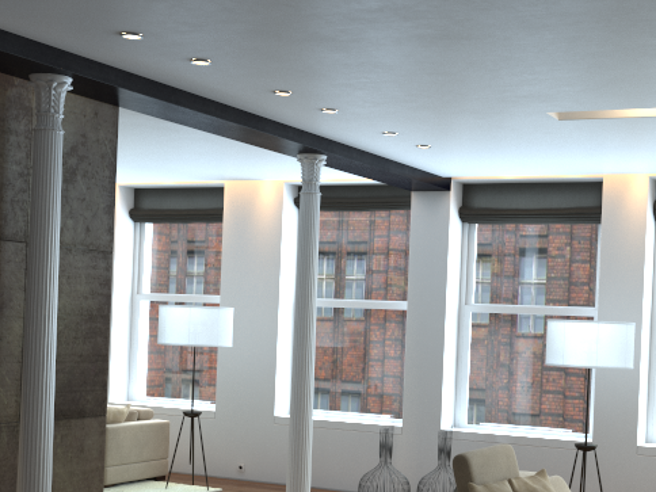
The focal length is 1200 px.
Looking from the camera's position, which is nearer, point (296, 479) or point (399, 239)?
point (296, 479)

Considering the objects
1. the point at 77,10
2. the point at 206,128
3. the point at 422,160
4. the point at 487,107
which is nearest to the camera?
the point at 77,10

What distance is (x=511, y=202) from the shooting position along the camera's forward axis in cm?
1119

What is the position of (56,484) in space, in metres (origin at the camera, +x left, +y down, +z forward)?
(1.59, 1.39, 7.00)

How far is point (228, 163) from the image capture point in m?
10.7

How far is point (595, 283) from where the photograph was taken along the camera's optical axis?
10850mm

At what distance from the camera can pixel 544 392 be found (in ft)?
36.0

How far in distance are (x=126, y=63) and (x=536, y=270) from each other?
18.1ft

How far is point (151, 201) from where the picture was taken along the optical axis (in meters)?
13.1

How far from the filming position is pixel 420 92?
23.3 feet

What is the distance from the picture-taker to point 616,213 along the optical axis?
411 inches

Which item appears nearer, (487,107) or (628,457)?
(487,107)

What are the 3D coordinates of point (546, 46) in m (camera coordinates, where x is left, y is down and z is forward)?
(-1.05, -0.95, 5.81)

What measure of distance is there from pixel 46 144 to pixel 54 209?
35 cm

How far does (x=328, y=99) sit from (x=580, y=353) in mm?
3152

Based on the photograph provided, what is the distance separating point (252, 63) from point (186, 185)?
625 centimetres

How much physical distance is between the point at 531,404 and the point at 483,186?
82.6 inches

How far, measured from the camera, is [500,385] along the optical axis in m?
11.2

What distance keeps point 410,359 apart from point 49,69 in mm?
5669

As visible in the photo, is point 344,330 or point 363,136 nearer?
point 363,136

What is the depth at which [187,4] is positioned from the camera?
538 cm

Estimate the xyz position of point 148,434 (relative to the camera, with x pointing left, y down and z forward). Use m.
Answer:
(1.73, 1.82, 11.57)

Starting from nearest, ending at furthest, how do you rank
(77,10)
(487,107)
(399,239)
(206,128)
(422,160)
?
(77,10), (487,107), (206,128), (422,160), (399,239)
